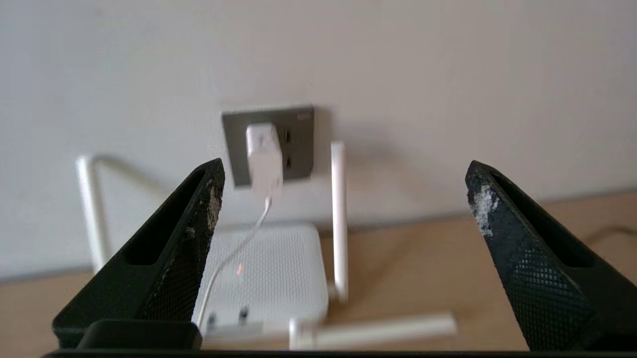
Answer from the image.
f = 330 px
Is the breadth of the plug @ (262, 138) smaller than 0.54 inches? No.
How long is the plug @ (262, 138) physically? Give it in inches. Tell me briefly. I make the plug @ (262, 138) about 2.6 inches.
